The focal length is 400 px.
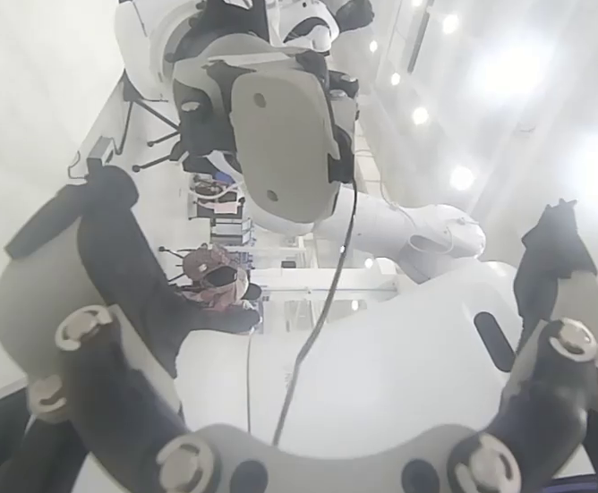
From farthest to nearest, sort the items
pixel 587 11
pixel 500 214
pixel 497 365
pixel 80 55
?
1. pixel 500 214
2. pixel 587 11
3. pixel 80 55
4. pixel 497 365

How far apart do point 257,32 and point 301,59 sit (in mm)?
72

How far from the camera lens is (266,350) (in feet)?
1.55

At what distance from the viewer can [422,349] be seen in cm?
44.1

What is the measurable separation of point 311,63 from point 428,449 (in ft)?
0.56

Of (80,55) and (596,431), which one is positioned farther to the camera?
(80,55)

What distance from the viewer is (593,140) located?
11.747 feet

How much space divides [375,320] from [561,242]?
0.40 metres

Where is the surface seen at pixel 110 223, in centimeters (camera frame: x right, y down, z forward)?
(-4.7, -0.7, 10.9)

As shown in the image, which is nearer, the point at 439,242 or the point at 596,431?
the point at 596,431

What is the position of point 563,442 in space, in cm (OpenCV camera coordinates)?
(4.4, 3.1, 6.5)

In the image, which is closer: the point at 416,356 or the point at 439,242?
the point at 416,356

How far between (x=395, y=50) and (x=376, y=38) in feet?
1.54

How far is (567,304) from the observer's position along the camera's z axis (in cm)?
8.7

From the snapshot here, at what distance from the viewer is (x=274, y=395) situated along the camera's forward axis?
425 millimetres

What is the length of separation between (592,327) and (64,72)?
1.848ft

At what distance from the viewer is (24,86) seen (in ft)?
1.32

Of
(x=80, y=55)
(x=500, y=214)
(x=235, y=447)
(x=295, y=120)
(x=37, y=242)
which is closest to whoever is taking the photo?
(x=235, y=447)

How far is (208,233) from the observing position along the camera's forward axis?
17.166 feet

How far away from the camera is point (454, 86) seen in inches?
199.37

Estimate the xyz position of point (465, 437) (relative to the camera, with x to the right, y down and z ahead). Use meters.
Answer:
(0.027, 0.029, 0.063)

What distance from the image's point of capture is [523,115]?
4214 millimetres
